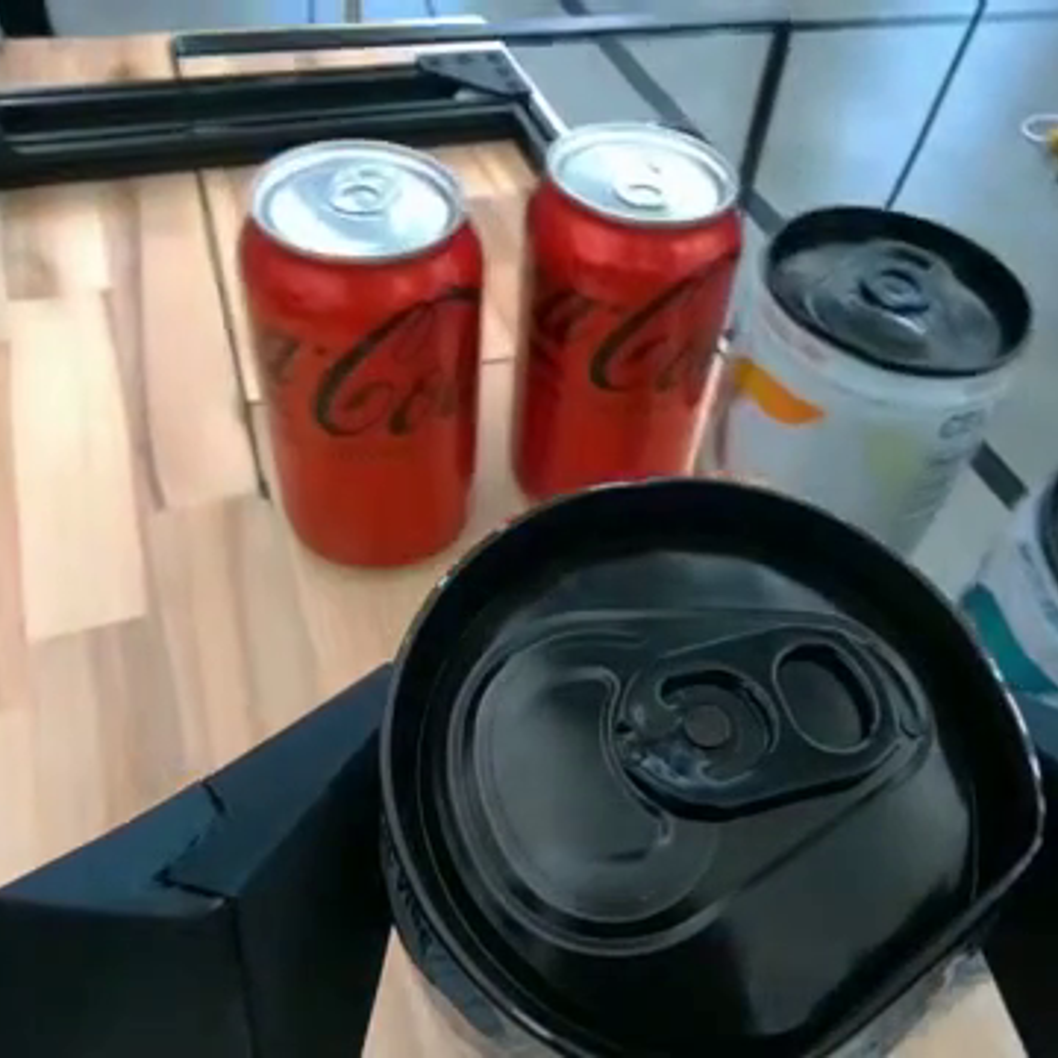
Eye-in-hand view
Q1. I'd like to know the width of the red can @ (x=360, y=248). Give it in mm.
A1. 59 millimeters.

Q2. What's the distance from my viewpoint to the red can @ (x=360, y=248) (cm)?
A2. 23.1 centimeters.

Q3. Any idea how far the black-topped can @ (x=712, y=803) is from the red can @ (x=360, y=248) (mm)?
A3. 189 millimeters.

